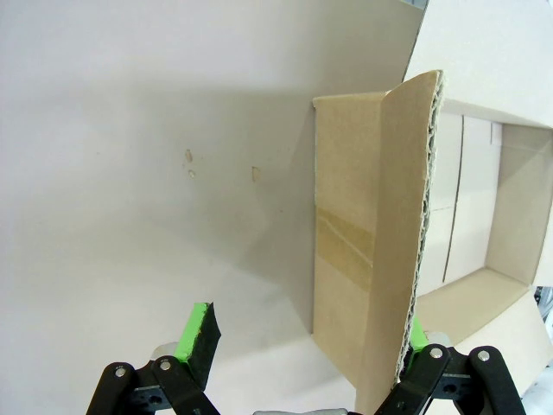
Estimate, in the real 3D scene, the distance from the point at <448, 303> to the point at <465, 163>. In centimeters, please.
19.1 cm.
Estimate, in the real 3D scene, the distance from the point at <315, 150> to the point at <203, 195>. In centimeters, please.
10.8 cm.
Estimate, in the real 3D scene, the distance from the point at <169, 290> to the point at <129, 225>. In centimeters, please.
6.9 cm.
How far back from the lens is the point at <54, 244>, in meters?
0.206 m.
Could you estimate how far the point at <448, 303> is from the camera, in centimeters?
37.5 cm.
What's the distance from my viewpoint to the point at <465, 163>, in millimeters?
367 mm.
